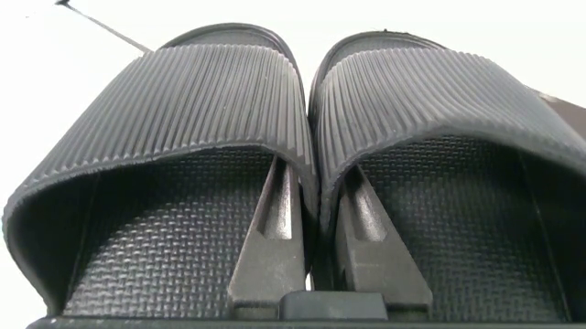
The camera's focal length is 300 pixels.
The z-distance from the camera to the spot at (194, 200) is ten centimetres.
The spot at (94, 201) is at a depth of ten centimetres.
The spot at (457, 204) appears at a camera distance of ten centimetres.
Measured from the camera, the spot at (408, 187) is ten centimetres away.
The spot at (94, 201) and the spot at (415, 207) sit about eleven centimetres from each other.
